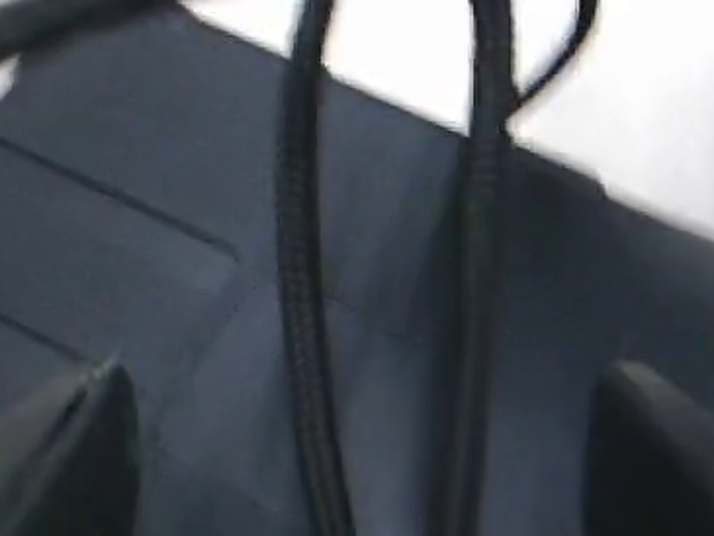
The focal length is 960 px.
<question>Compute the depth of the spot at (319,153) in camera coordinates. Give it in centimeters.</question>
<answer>24.6cm</answer>
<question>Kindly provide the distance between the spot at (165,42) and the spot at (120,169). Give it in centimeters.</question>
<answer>4.3cm</answer>
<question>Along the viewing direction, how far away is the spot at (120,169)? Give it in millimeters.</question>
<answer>245mm</answer>
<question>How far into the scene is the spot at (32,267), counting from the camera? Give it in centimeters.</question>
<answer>23.1cm</answer>
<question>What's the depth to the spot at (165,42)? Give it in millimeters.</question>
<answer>265mm</answer>
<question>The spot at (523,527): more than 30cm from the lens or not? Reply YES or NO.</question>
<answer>NO</answer>
